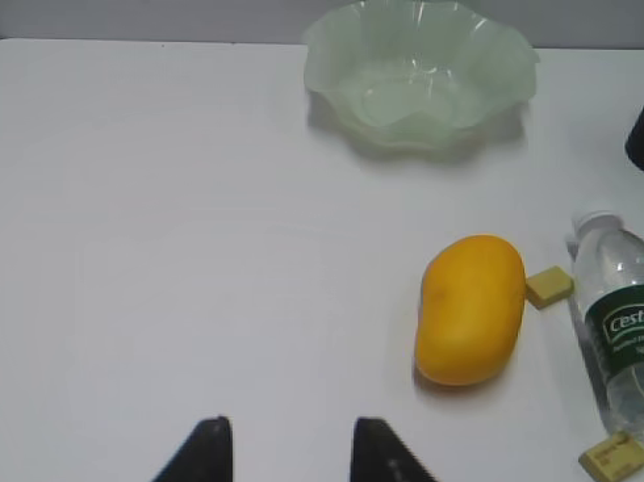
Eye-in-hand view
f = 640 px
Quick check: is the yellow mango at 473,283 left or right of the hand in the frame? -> right
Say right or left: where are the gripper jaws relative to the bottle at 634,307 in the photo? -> left
